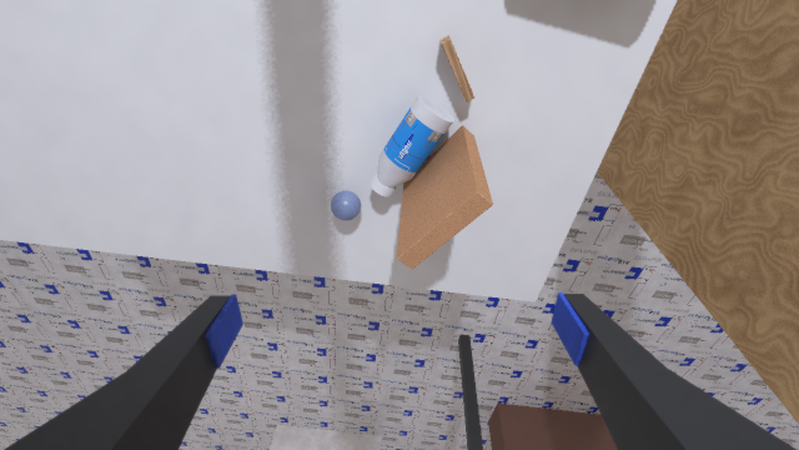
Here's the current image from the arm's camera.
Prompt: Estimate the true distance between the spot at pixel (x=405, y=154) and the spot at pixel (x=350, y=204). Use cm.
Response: 10.4

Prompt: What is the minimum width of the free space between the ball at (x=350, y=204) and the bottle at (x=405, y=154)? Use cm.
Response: 3.1

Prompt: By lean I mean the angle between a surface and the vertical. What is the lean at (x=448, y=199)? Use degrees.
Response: 0

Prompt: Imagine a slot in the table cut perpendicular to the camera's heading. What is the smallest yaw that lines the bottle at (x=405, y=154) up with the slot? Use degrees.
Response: 58

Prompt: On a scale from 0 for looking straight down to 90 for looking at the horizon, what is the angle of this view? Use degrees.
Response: 36

